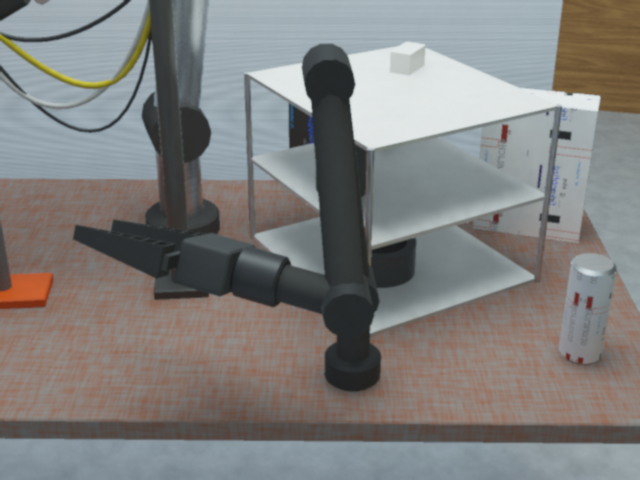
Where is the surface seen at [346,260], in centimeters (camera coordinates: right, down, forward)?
(2.7, 2.1, 97.0)

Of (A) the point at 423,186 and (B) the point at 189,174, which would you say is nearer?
(A) the point at 423,186

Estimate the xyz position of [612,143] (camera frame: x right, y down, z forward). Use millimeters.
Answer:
(1180, -389, 3858)

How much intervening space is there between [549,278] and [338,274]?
1.692ft

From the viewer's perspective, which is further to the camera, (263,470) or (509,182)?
(263,470)

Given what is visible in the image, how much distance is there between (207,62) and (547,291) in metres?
0.843

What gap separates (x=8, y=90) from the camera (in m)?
1.877

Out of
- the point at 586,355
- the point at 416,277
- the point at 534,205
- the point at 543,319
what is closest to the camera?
the point at 586,355

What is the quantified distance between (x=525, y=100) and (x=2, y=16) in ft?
2.227

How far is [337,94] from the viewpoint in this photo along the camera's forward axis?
0.968m

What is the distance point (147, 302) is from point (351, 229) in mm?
451

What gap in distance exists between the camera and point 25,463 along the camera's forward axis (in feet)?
7.109

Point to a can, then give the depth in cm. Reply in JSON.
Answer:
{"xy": [587, 308], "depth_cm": 115.0}

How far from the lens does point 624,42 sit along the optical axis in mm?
4032

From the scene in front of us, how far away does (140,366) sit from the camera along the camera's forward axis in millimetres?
1187

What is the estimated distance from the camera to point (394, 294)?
52.31 inches

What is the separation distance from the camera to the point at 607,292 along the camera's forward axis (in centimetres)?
114.3

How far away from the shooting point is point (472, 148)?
192.5cm
